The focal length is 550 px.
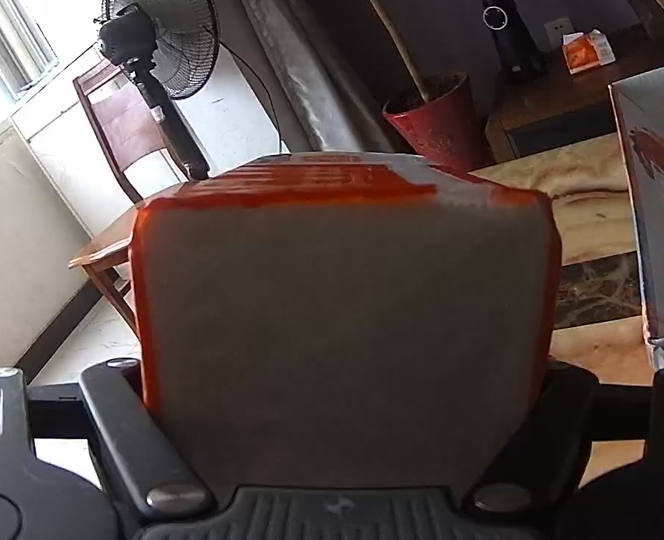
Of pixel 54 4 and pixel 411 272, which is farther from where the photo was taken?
pixel 54 4

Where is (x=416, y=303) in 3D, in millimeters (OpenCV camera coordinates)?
(12, 5, 80)

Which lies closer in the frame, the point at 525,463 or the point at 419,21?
the point at 525,463

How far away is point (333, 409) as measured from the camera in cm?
8.4

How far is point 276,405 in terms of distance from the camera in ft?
0.28

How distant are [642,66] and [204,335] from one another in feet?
4.63

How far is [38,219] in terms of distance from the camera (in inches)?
97.72

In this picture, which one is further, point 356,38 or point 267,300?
point 356,38

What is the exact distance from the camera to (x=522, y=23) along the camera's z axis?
136.6cm

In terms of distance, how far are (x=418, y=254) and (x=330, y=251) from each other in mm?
12

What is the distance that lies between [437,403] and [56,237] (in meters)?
2.85

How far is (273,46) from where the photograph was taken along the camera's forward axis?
59.33 inches

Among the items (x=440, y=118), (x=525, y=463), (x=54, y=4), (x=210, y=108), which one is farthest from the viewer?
(x=54, y=4)

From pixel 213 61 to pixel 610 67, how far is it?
103.9 centimetres

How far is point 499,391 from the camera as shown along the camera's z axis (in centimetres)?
8.1

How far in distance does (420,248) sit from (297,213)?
0.02 metres

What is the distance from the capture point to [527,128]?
1.30 metres

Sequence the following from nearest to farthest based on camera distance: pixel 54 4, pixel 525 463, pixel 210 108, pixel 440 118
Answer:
pixel 525 463 < pixel 440 118 < pixel 210 108 < pixel 54 4

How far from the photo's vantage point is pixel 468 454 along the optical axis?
3.21 inches

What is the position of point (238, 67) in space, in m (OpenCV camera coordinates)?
(-0.268, -0.567, 1.473)

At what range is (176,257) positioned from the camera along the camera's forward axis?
8.1 centimetres

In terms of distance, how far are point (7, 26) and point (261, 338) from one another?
3149mm

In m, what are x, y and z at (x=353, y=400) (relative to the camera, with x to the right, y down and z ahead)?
(0.003, 0.020, 0.083)
